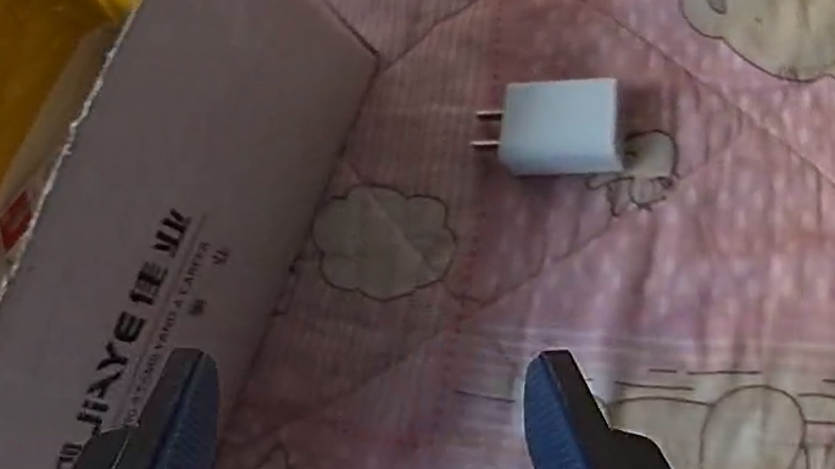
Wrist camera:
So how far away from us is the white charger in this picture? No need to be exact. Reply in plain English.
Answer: The camera is 10 inches from the white charger.
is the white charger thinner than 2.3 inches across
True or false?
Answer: True
